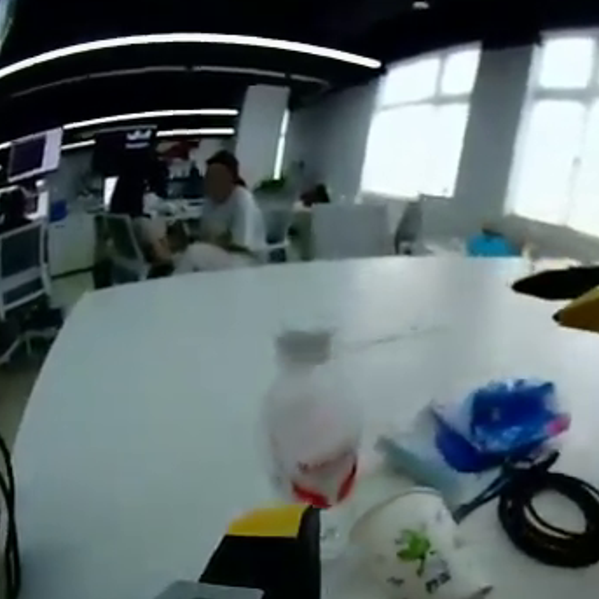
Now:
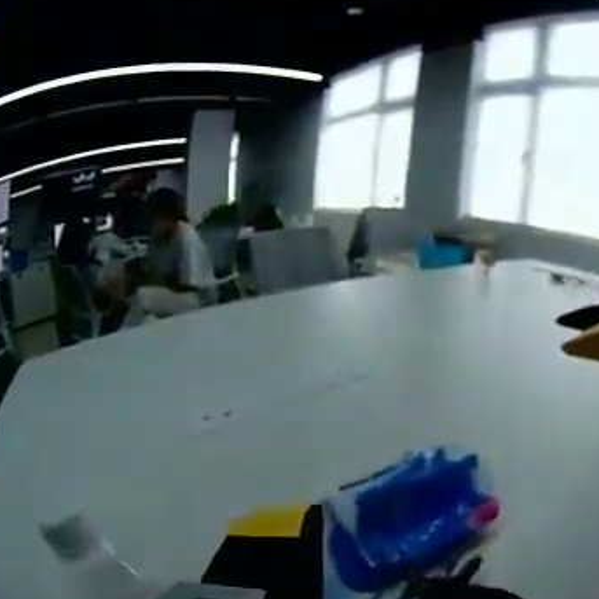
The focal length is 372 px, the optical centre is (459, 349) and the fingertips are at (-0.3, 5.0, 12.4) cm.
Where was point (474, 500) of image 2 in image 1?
[548, 415]
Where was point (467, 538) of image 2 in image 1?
[541, 443]
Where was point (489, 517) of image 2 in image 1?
[561, 428]
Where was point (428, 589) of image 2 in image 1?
[516, 474]
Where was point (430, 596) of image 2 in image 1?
[518, 478]
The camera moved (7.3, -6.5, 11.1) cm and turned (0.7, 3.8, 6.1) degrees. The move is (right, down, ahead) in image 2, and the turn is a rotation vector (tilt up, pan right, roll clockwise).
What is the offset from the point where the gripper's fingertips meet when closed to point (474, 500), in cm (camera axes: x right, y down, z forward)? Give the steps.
Same point in image 1: (548, 415)
Lens distortion: too large to triangulate
Depth ≈ 32.2 cm
Right of the camera ≈ 1.3 cm
Down from the camera ≈ 13.9 cm
From the fingertips = (right, down, depth) - fingertips = (1.3, 13.9, 32.2) - (-0.3, 5.0, 12.4) = (1.6, 8.9, 19.8) cm
Is that point where the fingertips would close? no
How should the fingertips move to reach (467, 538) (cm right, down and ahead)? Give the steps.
Same point in image 1: (541, 443)
Lens distortion: too large to triangulate
Depth ≈ 30.1 cm
Right of the camera ≈ 0.7 cm
Down from the camera ≈ 16.9 cm
From the fingertips = (right, down, depth) - fingertips = (0.7, 16.9, 30.1) - (-0.3, 5.0, 12.4) = (1.0, 11.9, 17.7) cm
Is that point where the fingertips would close? no
